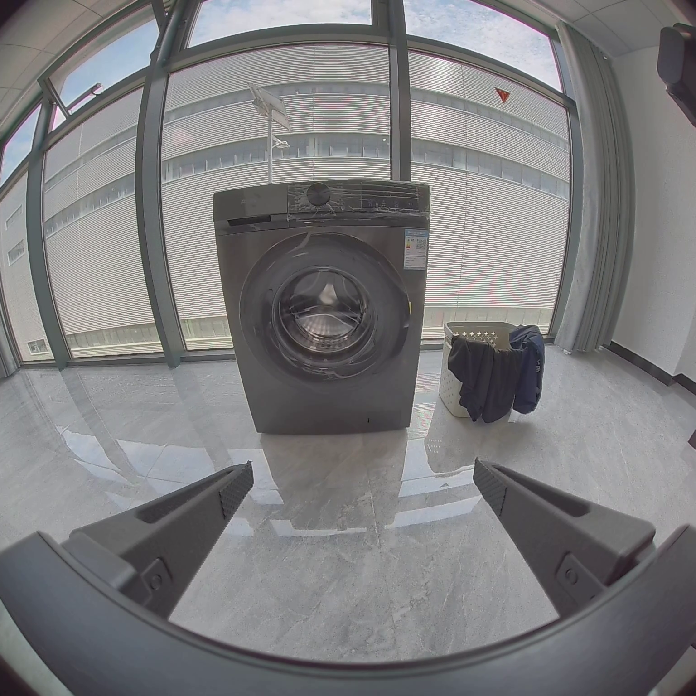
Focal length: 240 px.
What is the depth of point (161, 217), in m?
1.079
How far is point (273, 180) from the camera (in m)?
1.090
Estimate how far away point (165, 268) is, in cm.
120.1
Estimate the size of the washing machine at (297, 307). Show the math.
True size ≈ 58.4 cm
Edge pixels: (226, 309), (424, 305)
Size in pixels = √((424 − 226)² + (309 − 305)²) = 198 px
